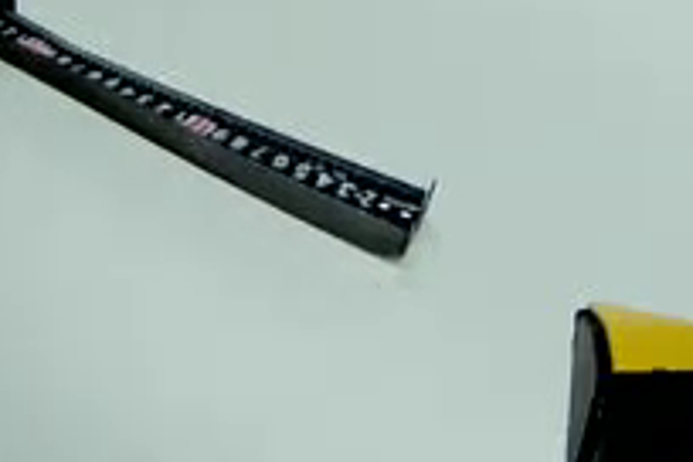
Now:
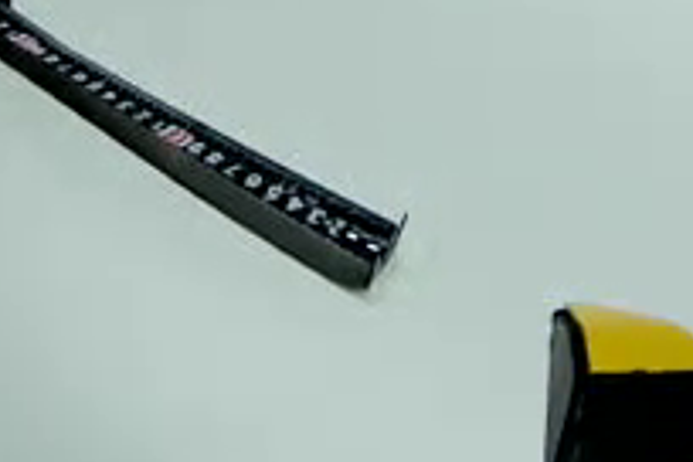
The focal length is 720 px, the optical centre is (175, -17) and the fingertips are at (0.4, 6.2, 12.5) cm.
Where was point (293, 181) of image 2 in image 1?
[321, 159]
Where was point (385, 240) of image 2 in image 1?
[416, 207]
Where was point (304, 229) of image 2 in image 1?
[335, 203]
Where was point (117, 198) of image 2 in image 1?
[133, 190]
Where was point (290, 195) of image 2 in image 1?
[318, 172]
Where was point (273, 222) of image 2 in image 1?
[303, 199]
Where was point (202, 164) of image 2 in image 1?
[227, 150]
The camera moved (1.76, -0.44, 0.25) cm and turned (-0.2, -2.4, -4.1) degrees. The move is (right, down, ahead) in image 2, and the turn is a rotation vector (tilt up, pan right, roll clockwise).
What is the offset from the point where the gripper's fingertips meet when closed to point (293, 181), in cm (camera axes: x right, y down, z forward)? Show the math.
Match in image 1: (321, 159)
Lens distortion: small
With the camera's turn undone = (321, 159) rotated by (0.2, 2.4, 4.1) degrees = (339, 169)
Shift in x = 339 - 293 = 46 px
Pixels from centre = 339 - 175 = 164 px
Depth = (focal length × move right - pixels from centre × move ahead) / shift = (720 × 1.76 - 164 × 0.25) / 46 = (1267.2 - 41) / 46 = 1226.2 / 46 = 26.7 cm
Right of the camera ≈ 4.6 cm
Down from the camera ≈ 7.6 cm
From the fingertips = (right, down, depth) - fingertips = (4.6, 7.6, 26.7) - (0.4, 6.2, 12.5) = (4.2, 1.4, 14.2) cm
Between the fingers? no
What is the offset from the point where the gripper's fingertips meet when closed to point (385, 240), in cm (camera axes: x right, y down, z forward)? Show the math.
Match in image 1: (416, 207)
Lens distortion: significant, but it mostly cancels in the depth
With the camera's turn undone = (416, 207) rotated by (0.2, 2.4, 4.1) degrees = (433, 225)
Shift in x = 433 - 385 = 48 px
Pixels from centre = 433 - 175 = 258 px
Depth = (focal length × move right - pixels from centre × move ahead) / shift = (720 × 1.76 - 258 × 0.25) / 48 = (1267.2 - 64.5) / 48 = 1202.7 / 48 = 25.1 cm
Right of the camera ≈ 7.9 cm
Down from the camera ≈ 9.7 cm
From the fingertips = (right, down, depth) - fingertips = (7.9, 9.7, 25.1) - (0.4, 6.2, 12.5) = (7.5, 3.5, 12.6) cm
Between the fingers? no
